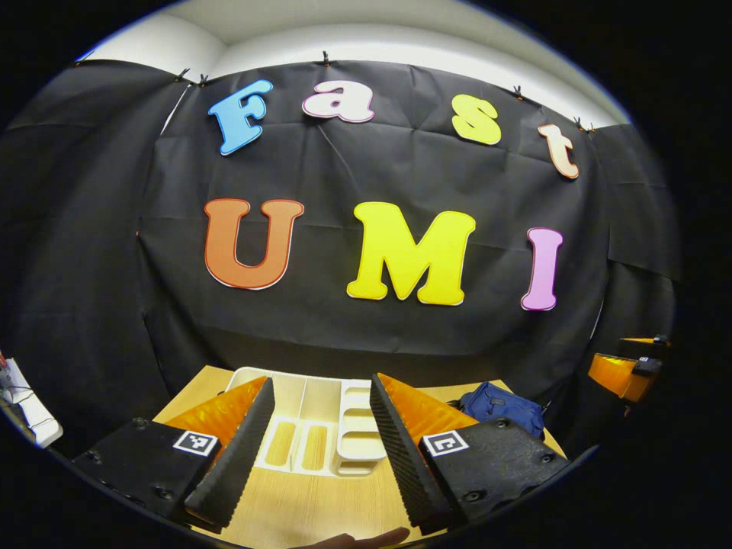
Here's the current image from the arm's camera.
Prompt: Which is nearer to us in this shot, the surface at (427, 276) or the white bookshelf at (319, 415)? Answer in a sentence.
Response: Looking at the surface at (427, 276) and the white bookshelf at (319, 415), the camera sits closer to the white bookshelf at (319, 415).

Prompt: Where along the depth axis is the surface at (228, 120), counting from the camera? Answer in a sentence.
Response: The surface at (228, 120) is at a depth of 70.0 cm.

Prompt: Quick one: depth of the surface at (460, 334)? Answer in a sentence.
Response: The distance from the camera to the surface at (460, 334) is 77.7 cm.

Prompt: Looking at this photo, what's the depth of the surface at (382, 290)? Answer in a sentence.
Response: The camera is separated from the surface at (382, 290) by 75.7 cm.

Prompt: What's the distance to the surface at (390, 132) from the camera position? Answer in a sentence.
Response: The distance between the camera and the surface at (390, 132) comes out to 71.3 cm.

